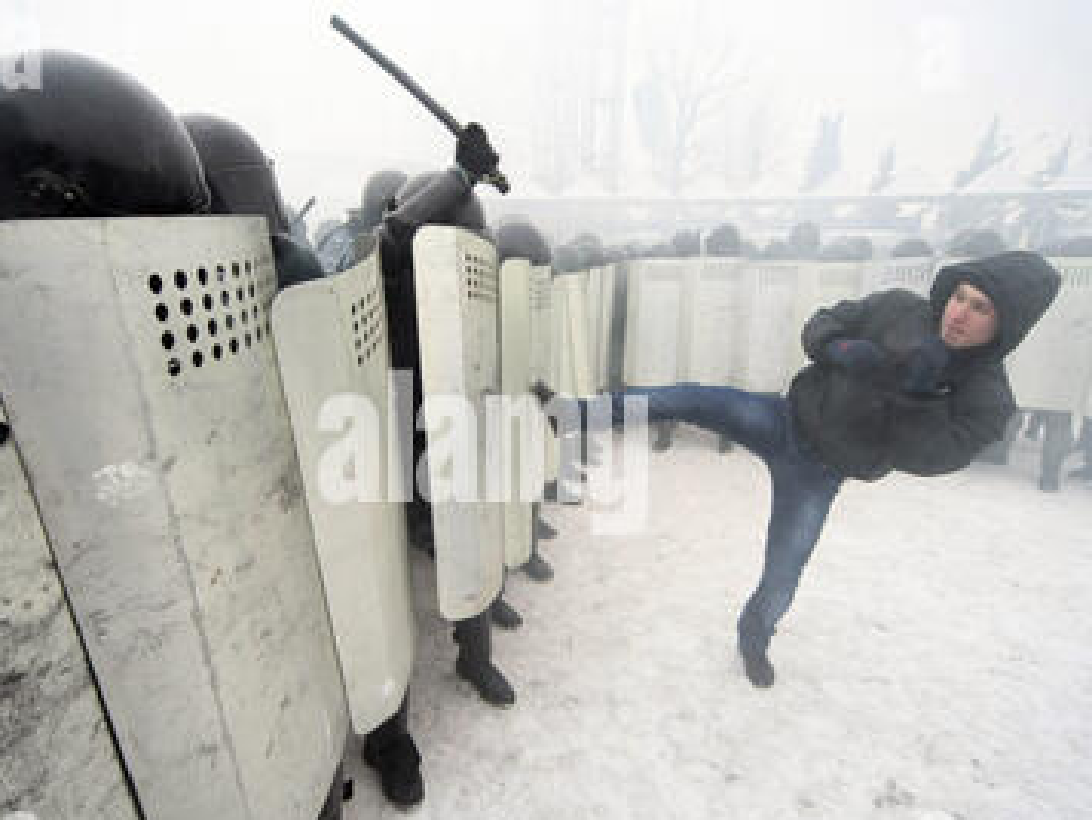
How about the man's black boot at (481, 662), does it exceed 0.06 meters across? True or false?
True.
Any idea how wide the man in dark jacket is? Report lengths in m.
0.5 meters.
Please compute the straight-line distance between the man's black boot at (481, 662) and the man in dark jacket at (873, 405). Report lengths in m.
1.2 meters.
